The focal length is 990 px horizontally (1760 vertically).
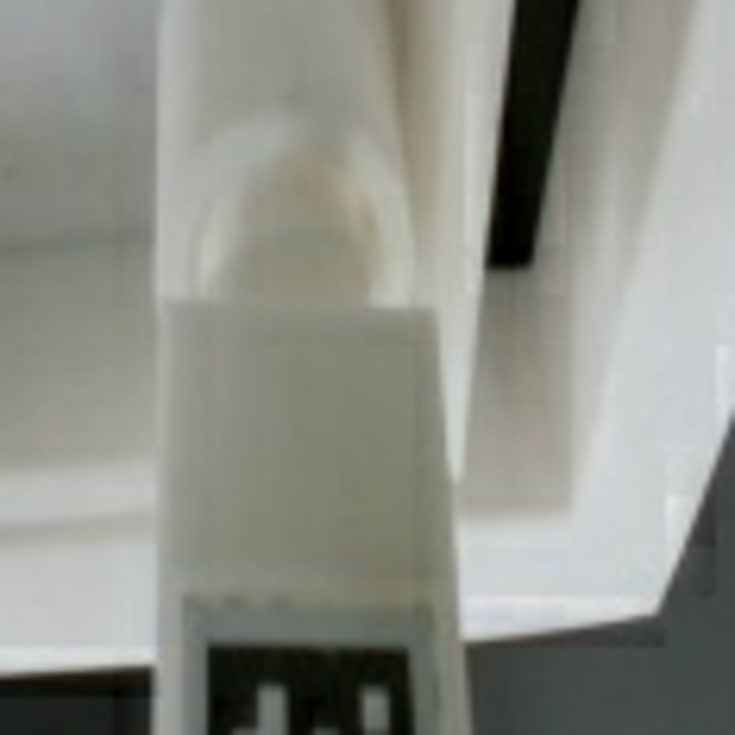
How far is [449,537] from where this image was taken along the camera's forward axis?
0.103m

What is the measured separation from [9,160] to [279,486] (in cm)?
6.7

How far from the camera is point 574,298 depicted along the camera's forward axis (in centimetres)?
15.4

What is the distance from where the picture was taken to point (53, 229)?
0.152m

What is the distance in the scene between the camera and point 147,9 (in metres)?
0.137

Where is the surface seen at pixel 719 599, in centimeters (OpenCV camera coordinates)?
(7.8, 2.9, 22.9)

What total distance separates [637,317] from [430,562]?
4.9 cm

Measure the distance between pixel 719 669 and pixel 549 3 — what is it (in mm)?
129

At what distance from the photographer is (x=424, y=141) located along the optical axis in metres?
0.129

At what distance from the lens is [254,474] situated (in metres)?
0.101

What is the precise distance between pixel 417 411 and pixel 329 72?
2.7cm

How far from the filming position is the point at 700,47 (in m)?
0.119

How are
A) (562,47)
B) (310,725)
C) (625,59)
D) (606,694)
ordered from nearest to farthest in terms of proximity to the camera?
(310,725)
(625,59)
(562,47)
(606,694)

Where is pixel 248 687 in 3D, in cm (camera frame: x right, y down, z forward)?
(-1.1, 1.7, 9.4)

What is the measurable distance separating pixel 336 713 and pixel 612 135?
6.7 centimetres

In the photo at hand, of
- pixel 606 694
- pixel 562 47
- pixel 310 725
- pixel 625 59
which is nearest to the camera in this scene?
pixel 310 725

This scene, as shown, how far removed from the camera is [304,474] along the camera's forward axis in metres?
0.102

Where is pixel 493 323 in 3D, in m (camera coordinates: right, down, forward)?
(0.021, -0.004, 0.170)

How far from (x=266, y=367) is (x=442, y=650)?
0.081ft

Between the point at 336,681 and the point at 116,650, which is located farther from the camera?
the point at 116,650

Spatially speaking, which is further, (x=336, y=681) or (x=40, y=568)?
(x=40, y=568)

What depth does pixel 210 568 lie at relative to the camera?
9.7 cm

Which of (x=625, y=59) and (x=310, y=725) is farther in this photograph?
(x=625, y=59)
